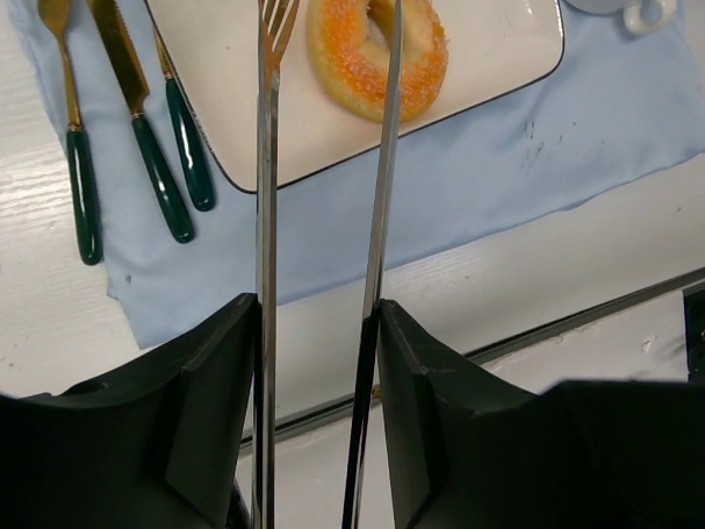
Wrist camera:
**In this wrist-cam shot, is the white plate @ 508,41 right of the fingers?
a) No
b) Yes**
b

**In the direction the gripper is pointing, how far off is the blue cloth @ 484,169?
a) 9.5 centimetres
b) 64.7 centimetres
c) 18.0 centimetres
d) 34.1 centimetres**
c

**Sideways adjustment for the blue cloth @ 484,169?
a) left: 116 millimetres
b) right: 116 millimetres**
b

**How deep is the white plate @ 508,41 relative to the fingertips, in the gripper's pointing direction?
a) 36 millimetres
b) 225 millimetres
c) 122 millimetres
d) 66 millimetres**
b

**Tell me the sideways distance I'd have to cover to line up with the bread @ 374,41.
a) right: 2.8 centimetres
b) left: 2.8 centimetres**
a

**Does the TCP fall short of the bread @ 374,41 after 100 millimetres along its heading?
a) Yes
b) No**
a

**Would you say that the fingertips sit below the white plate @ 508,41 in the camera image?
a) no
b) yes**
b

